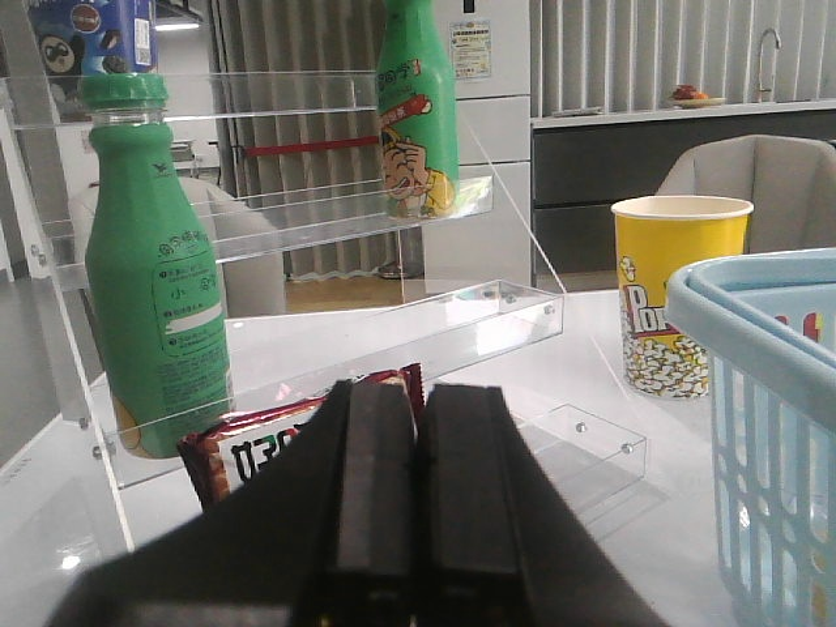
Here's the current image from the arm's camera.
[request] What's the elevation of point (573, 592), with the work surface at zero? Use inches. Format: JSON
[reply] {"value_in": 9.1}
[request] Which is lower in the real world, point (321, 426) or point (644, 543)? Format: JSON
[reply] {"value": "point (644, 543)"}
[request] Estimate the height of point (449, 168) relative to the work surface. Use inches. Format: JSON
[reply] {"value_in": 9.2}
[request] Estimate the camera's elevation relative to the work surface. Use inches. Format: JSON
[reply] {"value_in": 11.0}
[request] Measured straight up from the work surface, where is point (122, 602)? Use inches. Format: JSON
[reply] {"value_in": 9.4}
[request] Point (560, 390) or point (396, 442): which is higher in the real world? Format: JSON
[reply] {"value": "point (396, 442)"}
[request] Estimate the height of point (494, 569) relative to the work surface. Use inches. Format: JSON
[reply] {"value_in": 9.1}
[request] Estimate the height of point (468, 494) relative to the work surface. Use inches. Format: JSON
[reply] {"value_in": 9.1}
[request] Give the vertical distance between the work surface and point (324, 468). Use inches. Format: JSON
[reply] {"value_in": 9.2}
